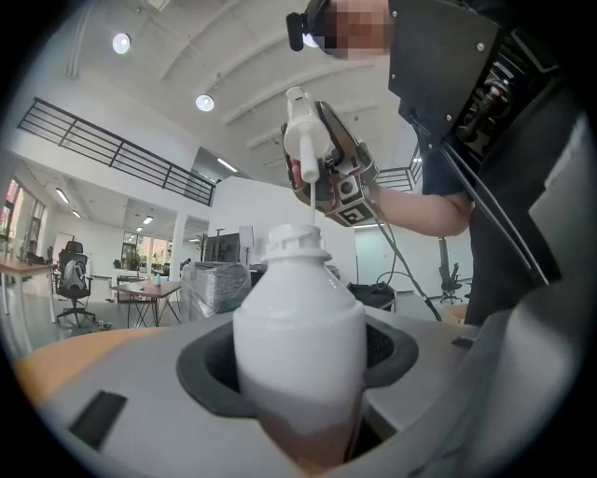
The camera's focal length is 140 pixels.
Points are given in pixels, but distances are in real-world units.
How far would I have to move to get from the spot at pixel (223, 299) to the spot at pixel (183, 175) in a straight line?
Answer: 5.62 metres.
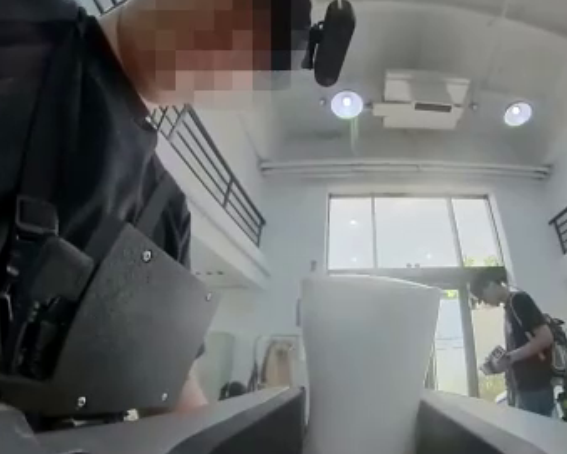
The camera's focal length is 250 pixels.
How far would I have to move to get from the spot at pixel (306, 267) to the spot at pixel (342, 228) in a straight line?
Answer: 1.39 metres.
